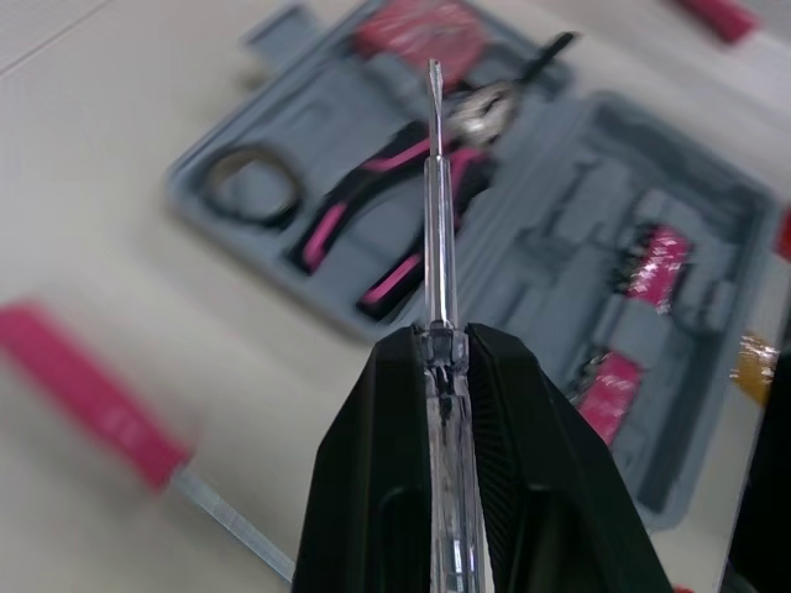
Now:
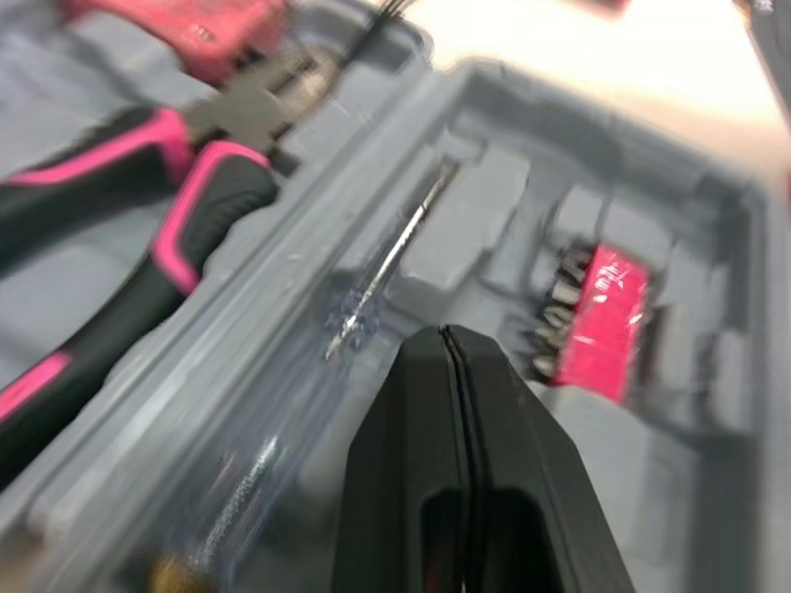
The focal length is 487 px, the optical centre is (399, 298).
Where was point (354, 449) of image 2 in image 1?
on the gripper
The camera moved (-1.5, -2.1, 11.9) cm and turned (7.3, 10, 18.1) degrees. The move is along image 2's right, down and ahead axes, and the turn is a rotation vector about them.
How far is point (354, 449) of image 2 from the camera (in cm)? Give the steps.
In image 1: it moves with the camera, so can't triangulate
Depth ≈ 7.1 cm
